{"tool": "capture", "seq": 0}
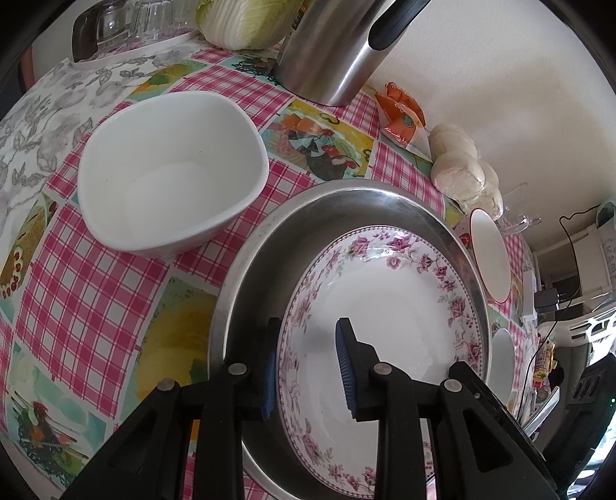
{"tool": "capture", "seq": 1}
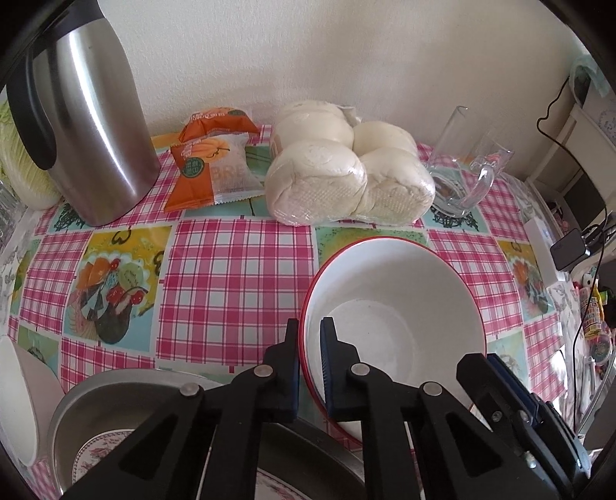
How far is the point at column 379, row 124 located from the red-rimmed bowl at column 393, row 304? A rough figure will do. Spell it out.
Sixteen centimetres
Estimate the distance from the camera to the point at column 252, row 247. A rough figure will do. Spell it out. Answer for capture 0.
Eleven centimetres
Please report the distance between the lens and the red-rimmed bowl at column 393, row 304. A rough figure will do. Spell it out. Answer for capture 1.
Sixteen centimetres
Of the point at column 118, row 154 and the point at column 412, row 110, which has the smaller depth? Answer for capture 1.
The point at column 118, row 154
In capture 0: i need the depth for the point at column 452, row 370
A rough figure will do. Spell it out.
Sixteen centimetres
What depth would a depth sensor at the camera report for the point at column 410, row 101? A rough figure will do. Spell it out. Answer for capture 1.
Twenty-nine centimetres
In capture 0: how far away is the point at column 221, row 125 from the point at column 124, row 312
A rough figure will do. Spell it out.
Fourteen centimetres
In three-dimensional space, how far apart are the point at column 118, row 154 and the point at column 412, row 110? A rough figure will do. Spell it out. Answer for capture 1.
Forty-two centimetres
